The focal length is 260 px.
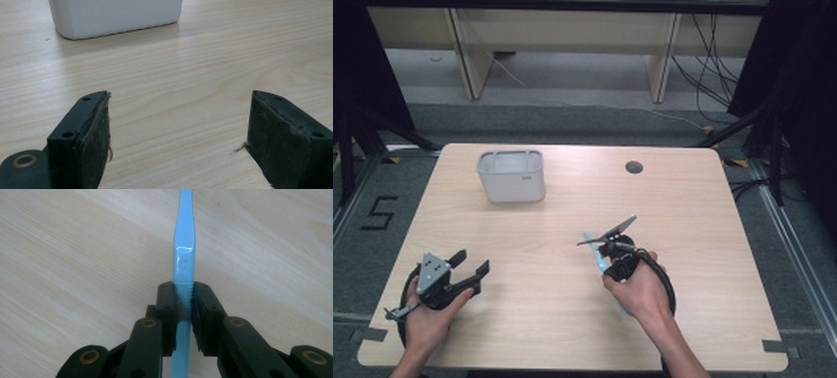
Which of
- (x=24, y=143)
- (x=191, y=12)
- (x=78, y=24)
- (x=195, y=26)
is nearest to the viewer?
(x=24, y=143)

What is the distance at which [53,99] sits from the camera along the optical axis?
0.189 meters

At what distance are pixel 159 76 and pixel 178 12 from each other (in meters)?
0.114

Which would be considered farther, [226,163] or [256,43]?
[256,43]

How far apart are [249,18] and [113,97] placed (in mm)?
235

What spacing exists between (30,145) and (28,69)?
0.290 feet

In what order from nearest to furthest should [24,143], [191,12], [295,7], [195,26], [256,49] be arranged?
[24,143] → [256,49] → [195,26] → [191,12] → [295,7]

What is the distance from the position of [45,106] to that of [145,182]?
94 millimetres

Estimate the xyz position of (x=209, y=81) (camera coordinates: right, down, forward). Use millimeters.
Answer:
(37, -11, 224)

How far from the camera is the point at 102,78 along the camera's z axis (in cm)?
21.4

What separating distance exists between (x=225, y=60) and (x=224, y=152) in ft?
0.378

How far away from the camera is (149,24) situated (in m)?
0.292

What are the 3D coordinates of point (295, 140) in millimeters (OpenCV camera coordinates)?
(36, 13, 75)

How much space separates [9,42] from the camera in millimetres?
250

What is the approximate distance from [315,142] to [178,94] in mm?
140

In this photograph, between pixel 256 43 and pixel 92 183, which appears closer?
pixel 92 183

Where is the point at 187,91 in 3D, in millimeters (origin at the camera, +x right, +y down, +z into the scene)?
(16, -2, 209)

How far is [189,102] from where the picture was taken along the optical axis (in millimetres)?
198

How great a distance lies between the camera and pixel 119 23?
10.69 inches

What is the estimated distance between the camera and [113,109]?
0.187m

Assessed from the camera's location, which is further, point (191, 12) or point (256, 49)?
point (191, 12)

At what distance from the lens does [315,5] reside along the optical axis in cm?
41.3

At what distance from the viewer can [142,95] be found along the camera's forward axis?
0.658 ft
